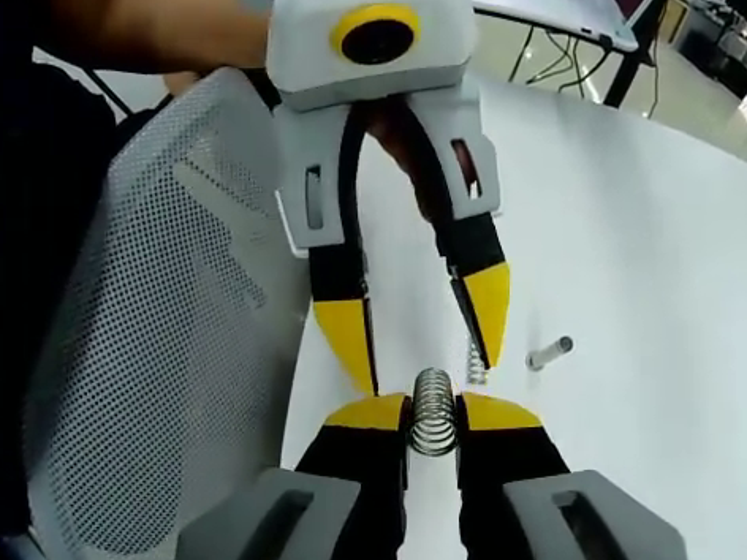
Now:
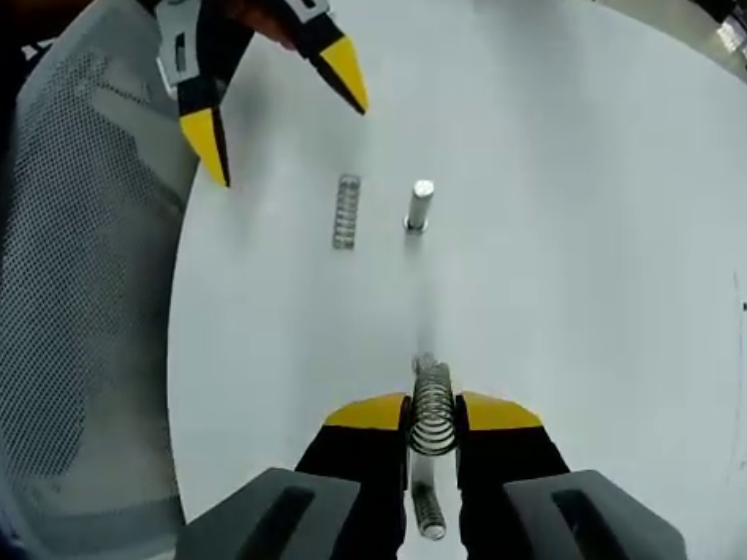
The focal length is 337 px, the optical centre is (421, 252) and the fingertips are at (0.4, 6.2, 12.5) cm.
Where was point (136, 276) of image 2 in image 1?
[246, 386]
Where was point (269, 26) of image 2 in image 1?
[404, 166]
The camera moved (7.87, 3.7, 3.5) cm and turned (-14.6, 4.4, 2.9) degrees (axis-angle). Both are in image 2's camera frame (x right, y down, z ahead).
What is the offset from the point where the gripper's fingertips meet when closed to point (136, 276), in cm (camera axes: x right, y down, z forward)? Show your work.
Match in image 1: (246, 386)
Lens distortion: too large to triangulate
Estimated depth ≈ 20.1 cm
Right of the camera ≈ -23.2 cm
Down from the camera ≈ 1.9 cm
From the fingertips = (right, down, depth) - fingertips = (-23.2, 1.9, 20.1) - (0.4, 6.2, 12.5) = (-23.6, -4.3, 7.6) cm
Between the fingers? no
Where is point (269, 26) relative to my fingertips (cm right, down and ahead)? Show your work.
Match in image 1: (404, 166)
Lens distortion: too large to triangulate
Estimated depth ≈ 17.2 cm
Right of the camera ≈ -10.2 cm
Down from the camera ≈ -15.3 cm
From the fingertips = (right, down, depth) - fingertips = (-10.2, -15.3, 17.2) - (0.4, 6.2, 12.5) = (-10.6, -21.5, 4.7) cm
Between the fingers? no
